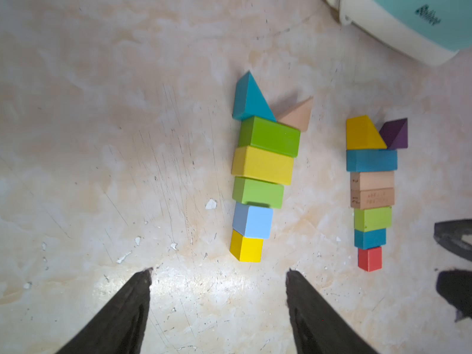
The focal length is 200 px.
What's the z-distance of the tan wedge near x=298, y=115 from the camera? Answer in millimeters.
220 millimeters
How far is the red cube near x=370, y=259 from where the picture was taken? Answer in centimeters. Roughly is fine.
28 centimeters
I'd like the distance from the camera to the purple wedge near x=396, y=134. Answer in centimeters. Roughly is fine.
28 centimeters
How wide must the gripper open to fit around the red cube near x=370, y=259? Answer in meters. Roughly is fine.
0.03 meters
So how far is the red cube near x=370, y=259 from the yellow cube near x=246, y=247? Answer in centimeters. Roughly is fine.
21 centimeters
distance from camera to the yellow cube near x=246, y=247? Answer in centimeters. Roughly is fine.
20 centimeters
